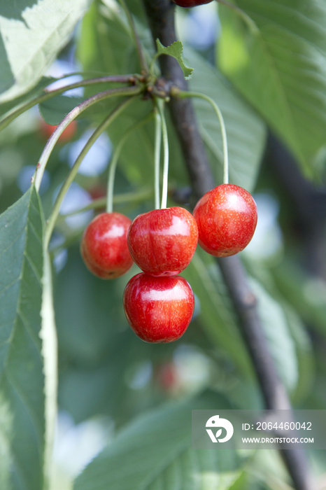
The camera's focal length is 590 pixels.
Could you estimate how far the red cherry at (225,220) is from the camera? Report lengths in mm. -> 177 mm
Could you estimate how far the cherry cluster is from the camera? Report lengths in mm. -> 173 mm
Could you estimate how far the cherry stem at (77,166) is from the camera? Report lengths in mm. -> 194 mm
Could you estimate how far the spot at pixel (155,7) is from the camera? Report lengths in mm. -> 204 mm
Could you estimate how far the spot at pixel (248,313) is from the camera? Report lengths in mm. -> 257 mm
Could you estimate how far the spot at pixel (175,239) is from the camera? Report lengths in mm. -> 173 mm
